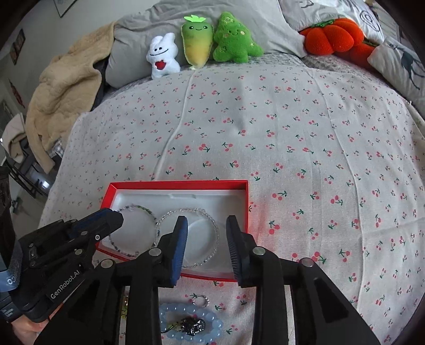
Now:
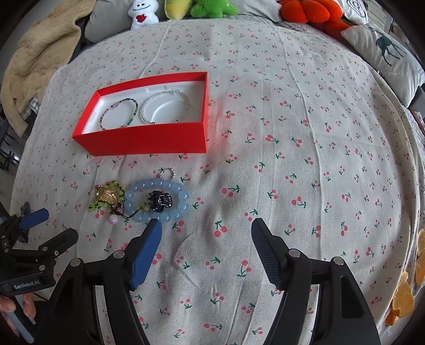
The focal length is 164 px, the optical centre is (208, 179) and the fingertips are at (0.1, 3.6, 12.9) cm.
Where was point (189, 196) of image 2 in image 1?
[223, 324]
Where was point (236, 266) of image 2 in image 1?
out of view
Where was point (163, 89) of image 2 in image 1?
[190, 198]
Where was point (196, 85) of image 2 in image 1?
[234, 196]
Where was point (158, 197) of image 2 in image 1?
[191, 326]
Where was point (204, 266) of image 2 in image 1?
out of view
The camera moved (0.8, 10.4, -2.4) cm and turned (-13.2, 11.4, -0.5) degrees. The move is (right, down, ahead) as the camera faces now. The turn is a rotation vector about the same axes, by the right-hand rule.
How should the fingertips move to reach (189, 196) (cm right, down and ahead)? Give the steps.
Match in image 1: (223, 324)
Lens distortion: too large to triangulate
Depth ≈ 17.8 cm
Right of the camera = (x − centre x) × depth / focal length = (189 − 208) × 17.8 / 164 = -2.1 cm
Down from the camera = (y − centre y) × depth / focal length = (196 − 179) × 17.8 / 164 = 1.8 cm
Offset = (right, down, depth) − fingertips = (-2.1, 1.8, 17.8) − (0.1, 3.6, 12.9) = (-2.2, -1.8, 4.9) cm
If I closed now, would that point be between the fingertips? no
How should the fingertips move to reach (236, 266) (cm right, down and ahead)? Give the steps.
Match in image 1: out of view, so can't triangulate
Depth ≈ 13.9 cm
Right of the camera ≈ 2.7 cm
Down from the camera ≈ 8.3 cm
Offset = (right, down, depth) − fingertips = (2.7, 8.3, 13.9) − (0.1, 3.6, 12.9) = (2.6, 4.7, 1.0) cm
If I closed now, would that point be between the fingertips? no
